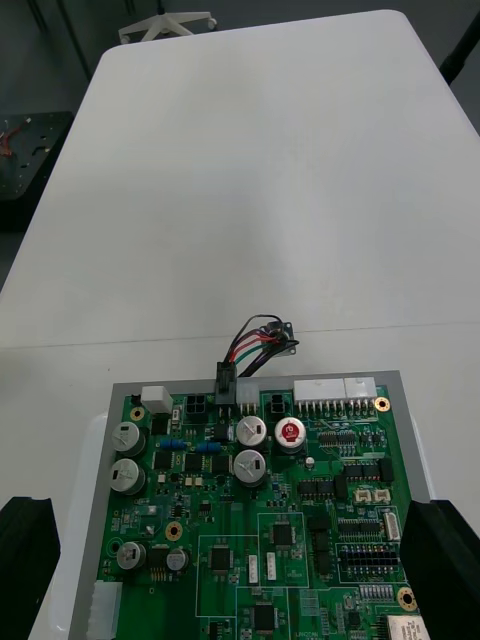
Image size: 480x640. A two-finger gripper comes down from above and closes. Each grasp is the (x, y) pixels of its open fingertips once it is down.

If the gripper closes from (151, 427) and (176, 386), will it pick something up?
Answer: Yes

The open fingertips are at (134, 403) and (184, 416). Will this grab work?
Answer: Yes

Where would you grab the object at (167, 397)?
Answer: [[151, 432], [178, 382]]

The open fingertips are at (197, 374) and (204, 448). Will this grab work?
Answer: Yes

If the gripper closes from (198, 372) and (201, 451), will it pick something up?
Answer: Yes

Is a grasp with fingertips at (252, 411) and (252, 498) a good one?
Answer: Yes

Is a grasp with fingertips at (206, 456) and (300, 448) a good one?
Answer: No

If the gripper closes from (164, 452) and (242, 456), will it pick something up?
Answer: No

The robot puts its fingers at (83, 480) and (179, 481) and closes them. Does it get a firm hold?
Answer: Yes

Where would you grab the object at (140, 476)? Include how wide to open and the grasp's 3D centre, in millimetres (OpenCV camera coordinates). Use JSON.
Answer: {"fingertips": [[106, 485], [154, 468]], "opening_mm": 30, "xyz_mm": [-62, 93, 234]}

